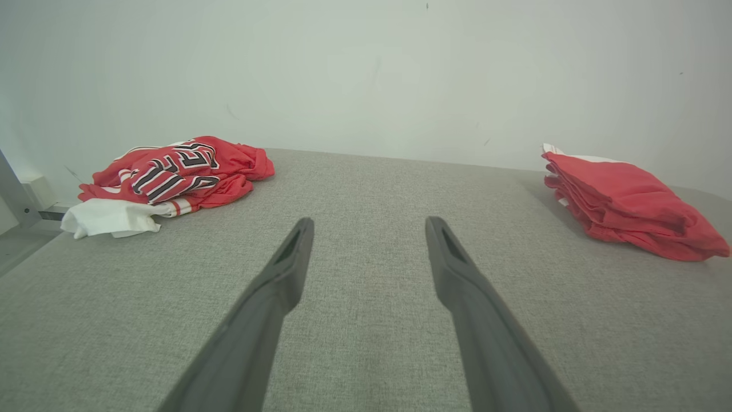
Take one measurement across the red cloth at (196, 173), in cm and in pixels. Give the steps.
Actual size: about 22.8 cm
Endpoints: (80, 194), (270, 161)
Size in pixels = sqrt((270 - 80)^2 + (194 - 161)^2) = 193 px
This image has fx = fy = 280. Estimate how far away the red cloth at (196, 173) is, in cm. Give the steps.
Distance = focal length * actual size / size in pixels = 280 * 22.8 / 193 = 33.1 cm
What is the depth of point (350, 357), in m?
0.188
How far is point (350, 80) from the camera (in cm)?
58.8
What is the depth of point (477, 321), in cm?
6.9
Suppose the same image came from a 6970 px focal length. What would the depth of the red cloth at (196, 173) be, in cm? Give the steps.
Distance = focal length * actual size / size in pixels = 6970 * 22.8 / 193 = 823.4 cm
